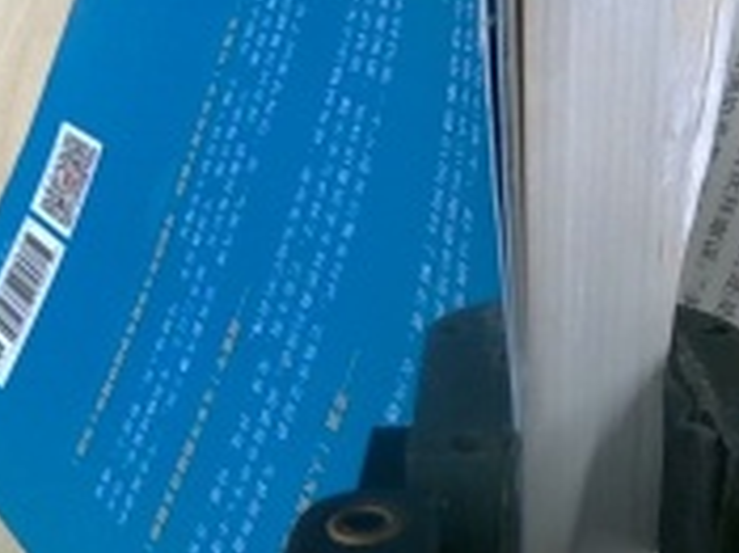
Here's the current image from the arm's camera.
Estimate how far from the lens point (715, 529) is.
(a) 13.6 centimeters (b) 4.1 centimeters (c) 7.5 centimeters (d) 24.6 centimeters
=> c
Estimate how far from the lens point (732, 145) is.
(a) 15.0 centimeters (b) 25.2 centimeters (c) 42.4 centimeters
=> a
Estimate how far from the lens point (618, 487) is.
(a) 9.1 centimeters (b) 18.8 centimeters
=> a
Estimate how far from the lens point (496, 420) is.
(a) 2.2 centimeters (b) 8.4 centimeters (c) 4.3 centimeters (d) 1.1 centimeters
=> b
